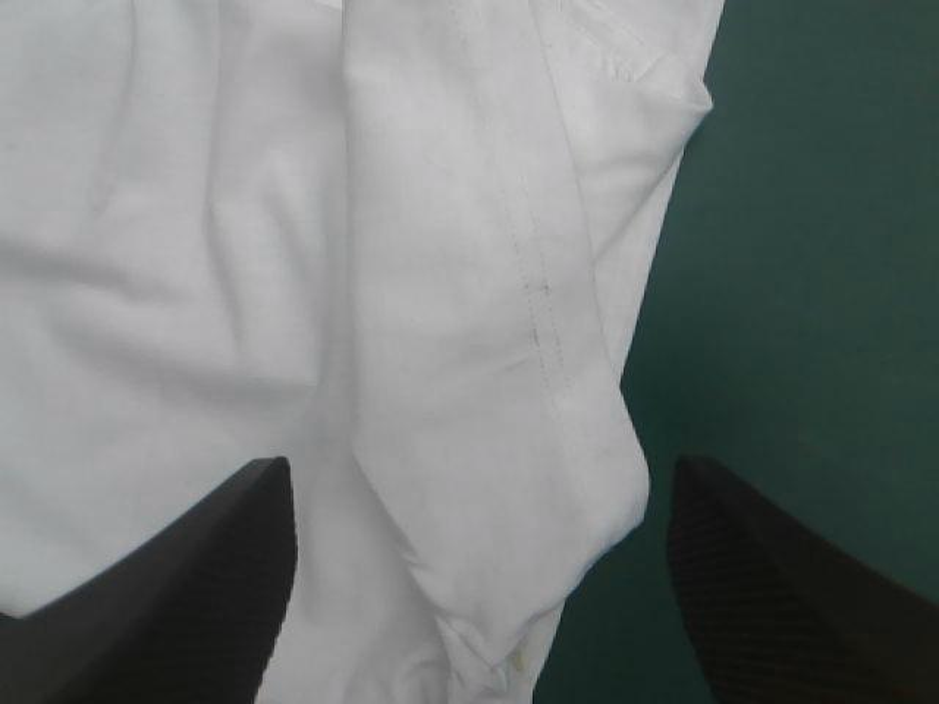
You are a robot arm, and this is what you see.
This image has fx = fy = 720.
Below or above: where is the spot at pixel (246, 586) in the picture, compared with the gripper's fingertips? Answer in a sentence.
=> The spot at pixel (246, 586) appears below the gripper's fingertips in the picture.
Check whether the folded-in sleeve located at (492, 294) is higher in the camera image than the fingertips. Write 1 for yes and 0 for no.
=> 1.
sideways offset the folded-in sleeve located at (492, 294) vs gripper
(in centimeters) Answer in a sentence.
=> To line the gripper up with the folded-in sleeve located at (492, 294), it needs to move 0.6 cm right.
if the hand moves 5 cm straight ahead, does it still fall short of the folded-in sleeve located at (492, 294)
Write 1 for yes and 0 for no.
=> 1
